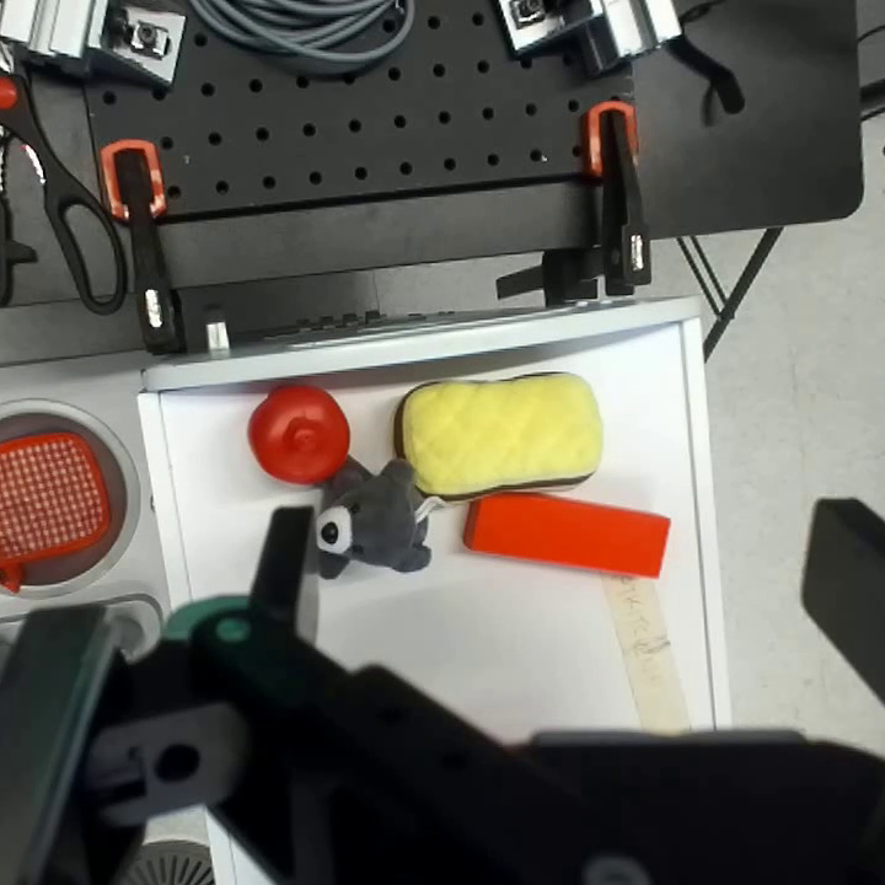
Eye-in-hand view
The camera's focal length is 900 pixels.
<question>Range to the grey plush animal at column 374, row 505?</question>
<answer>It's about 13.9 in away.</answer>
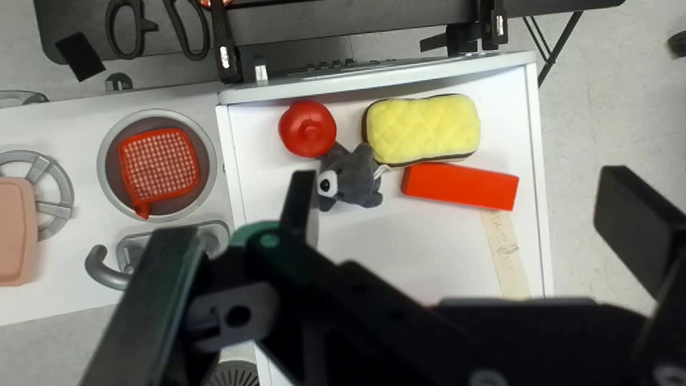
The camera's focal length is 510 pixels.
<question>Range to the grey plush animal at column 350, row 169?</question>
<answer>It's about 13.9 in away.</answer>
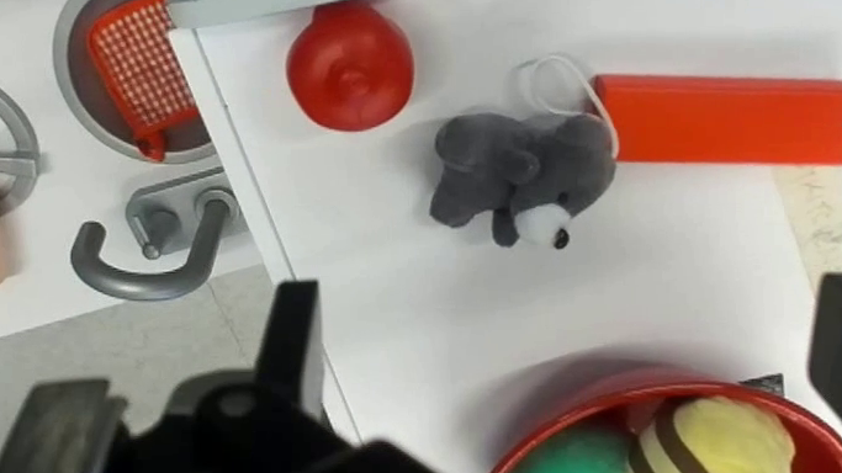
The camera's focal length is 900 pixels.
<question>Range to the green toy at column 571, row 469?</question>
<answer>It's about 13.6 in away.</answer>
